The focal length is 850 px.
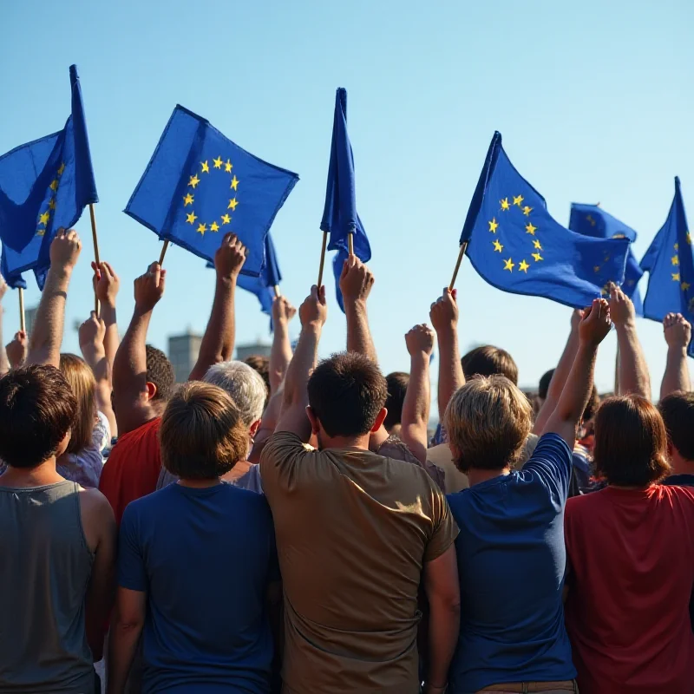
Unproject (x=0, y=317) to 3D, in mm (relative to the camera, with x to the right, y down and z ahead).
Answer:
(-2960, -256, 7297)

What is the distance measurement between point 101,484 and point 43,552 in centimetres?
83

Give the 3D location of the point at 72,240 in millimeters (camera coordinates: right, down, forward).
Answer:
(-1761, -682, 5480)

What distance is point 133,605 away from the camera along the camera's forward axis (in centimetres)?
357

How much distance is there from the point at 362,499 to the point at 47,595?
1.33 meters

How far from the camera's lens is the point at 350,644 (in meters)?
3.48

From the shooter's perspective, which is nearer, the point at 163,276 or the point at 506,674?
the point at 506,674

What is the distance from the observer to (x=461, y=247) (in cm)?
634

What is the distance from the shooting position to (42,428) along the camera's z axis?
355 cm

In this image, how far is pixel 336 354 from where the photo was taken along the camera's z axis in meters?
3.80

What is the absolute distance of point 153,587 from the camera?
3566 mm

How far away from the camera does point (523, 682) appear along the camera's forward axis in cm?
361

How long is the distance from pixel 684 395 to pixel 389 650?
7.49ft

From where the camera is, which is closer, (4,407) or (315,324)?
(4,407)

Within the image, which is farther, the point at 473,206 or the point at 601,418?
the point at 473,206

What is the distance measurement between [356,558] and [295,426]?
71 cm

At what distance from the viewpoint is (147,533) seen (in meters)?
3.56

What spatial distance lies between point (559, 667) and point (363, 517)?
3.63ft

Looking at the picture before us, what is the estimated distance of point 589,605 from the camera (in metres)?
3.94

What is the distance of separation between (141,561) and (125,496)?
0.70 m

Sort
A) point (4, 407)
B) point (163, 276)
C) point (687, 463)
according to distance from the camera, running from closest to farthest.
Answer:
point (4, 407) → point (687, 463) → point (163, 276)

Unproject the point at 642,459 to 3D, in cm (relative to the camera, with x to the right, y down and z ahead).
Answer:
(137, 52, 398)

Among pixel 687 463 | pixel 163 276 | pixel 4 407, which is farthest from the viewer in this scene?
pixel 163 276
